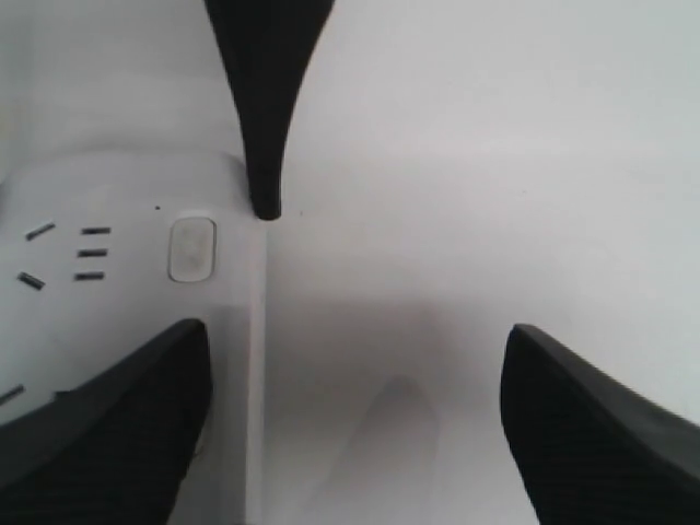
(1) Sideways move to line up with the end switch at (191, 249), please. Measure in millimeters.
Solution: 39 left
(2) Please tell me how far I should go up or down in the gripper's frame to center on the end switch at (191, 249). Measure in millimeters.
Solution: 26 up
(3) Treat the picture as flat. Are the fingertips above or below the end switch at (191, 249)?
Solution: Below.
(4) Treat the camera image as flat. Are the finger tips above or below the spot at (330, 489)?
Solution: Above.
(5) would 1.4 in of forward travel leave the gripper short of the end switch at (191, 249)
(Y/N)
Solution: N.
